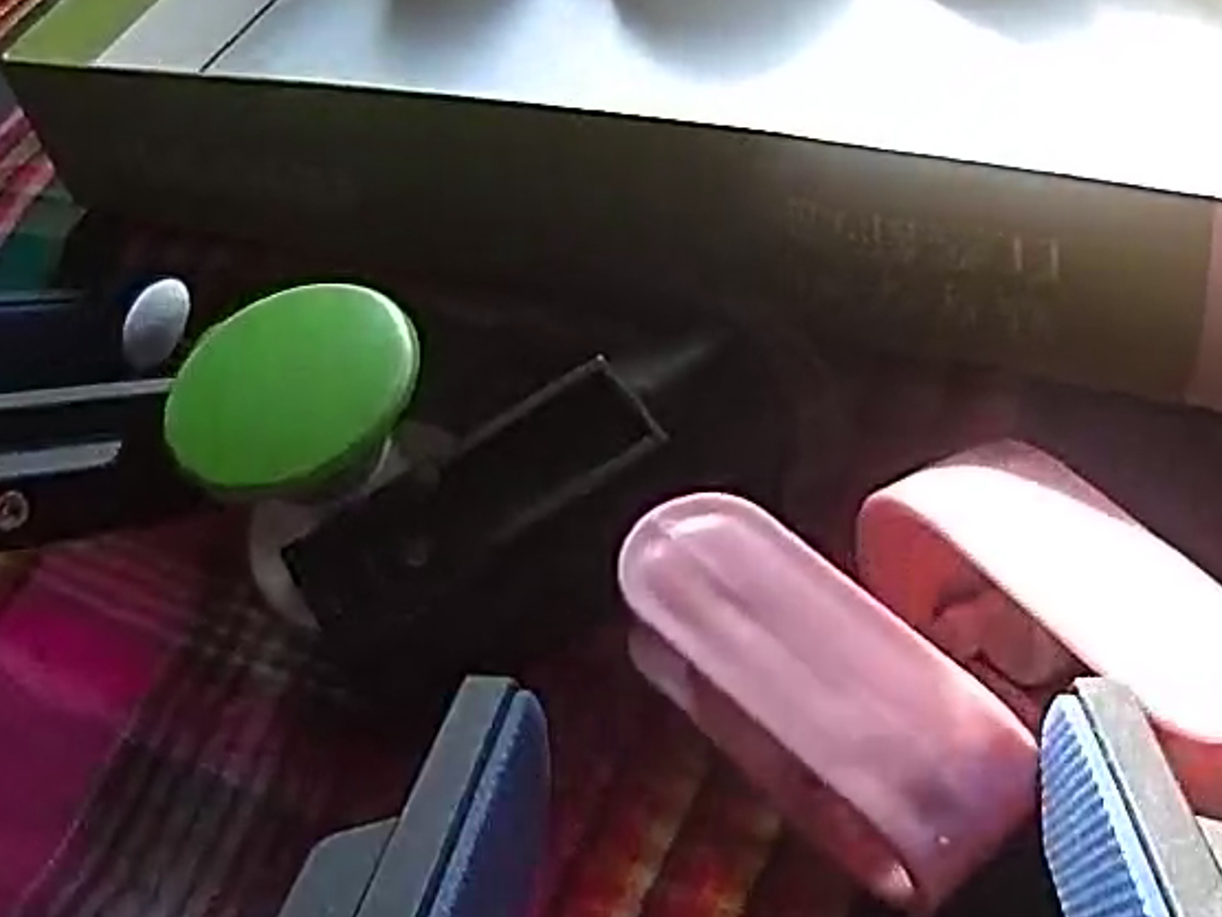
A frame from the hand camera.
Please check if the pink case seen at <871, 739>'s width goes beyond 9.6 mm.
Yes.
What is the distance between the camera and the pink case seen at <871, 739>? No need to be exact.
Approx. 121 mm.
